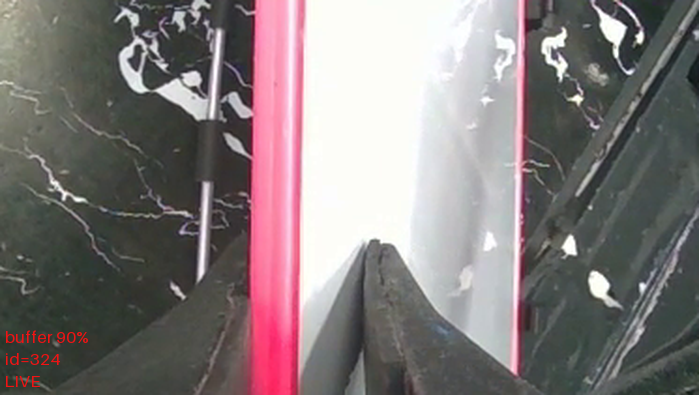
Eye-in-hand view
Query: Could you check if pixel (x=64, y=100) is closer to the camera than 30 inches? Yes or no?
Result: yes
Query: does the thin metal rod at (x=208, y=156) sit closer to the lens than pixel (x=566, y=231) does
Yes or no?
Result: yes
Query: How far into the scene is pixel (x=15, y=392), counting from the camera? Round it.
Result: That's 12 inches.
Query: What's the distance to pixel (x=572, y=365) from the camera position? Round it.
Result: Pixel (x=572, y=365) sits about 17 inches away.
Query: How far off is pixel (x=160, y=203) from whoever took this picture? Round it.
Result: It's 13 inches away.
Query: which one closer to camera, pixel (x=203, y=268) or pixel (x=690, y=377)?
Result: Going with pixel (x=690, y=377).
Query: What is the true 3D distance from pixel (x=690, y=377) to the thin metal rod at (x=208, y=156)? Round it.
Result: Just about 10 inches.
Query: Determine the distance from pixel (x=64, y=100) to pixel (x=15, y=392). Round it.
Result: Straight line: 5 inches.
